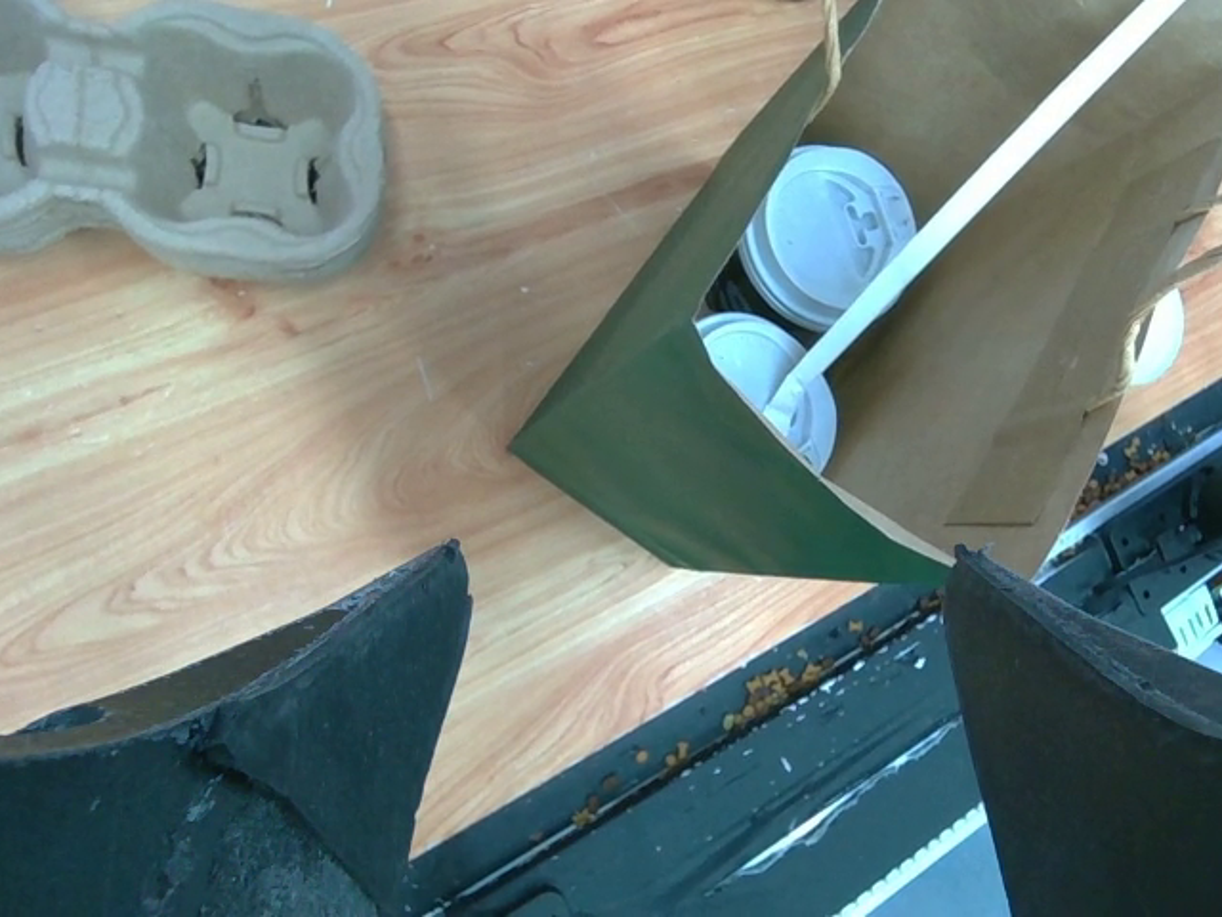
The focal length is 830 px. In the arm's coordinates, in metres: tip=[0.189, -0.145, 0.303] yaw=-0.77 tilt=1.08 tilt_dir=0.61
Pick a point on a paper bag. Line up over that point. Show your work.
Paper bag: at (976, 383)
Going straight down, the gripper lands at: (513, 580)
Offset right in the image ≈ 0.137 m
Offset up in the image ≈ 0.071 m
Image right, in the arm's axes = (cos(yaw), sin(yaw)) = (cos(-0.77), sin(-0.77)) = (0.718, -0.696)
Image up, in the arm's axes = (-sin(yaw), cos(yaw)) = (0.696, 0.718)
Move = offset right × image right + offset up × image up = 0.137 × (0.718, -0.696) + 0.071 × (0.696, 0.718) = (0.148, -0.044) m
Target = tip + move = (0.189, -0.145) + (0.148, -0.044) = (0.337, -0.189) m
Distance to move = √(0.148² + (-0.044)²) = 0.154 m
Already lined up (within 0.02 m)? 0.154 ≥ 0.02, so no
